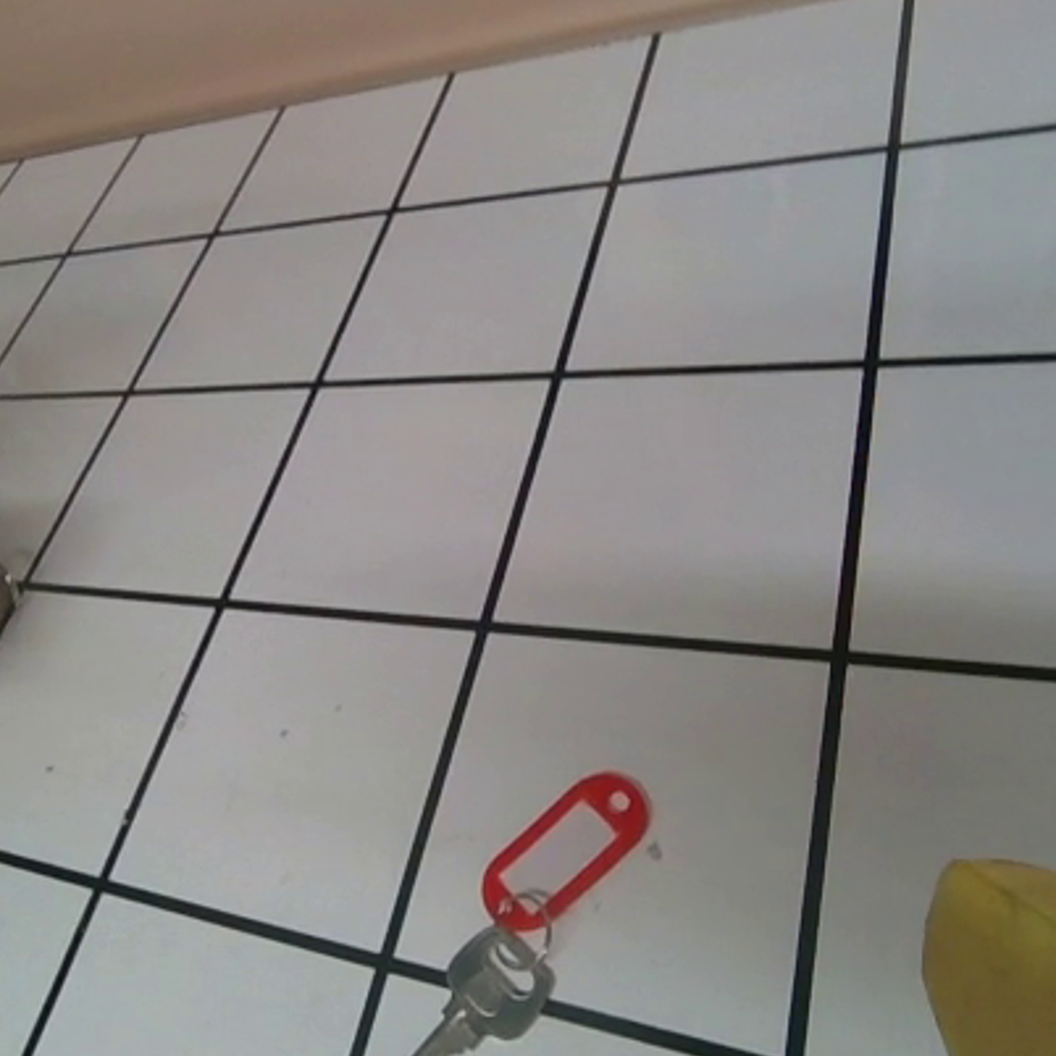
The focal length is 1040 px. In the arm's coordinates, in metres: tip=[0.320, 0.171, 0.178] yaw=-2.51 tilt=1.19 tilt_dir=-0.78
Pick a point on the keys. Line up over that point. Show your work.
Keys: pixel (560, 855)
Where the gripper would land: below the image
Error right in the image ≈ -0.025 m
Error up in the image ≈ 0.076 m
Image right, in the arm's axes = (cos(yaw), sin(yaw)) = (cos(-2.51), sin(-2.51)) = (-0.807, -0.590)
Image up, in the arm's axes = (-sin(yaw), cos(yaw)) = (0.590, -0.807)
Move = error right × image right + error up × image up = -0.025 × (-0.807, -0.590) + 0.076 × (0.590, -0.807) = (0.065, -0.047) m
Target = tip + move = (0.320, 0.171) + (0.065, -0.047) = (0.385, 0.124) m
Distance to move = √(0.065² + (-0.047)²) = 0.080 m
Lined up already (within 0.02 m)? 0.080 ≥ 0.02, so no
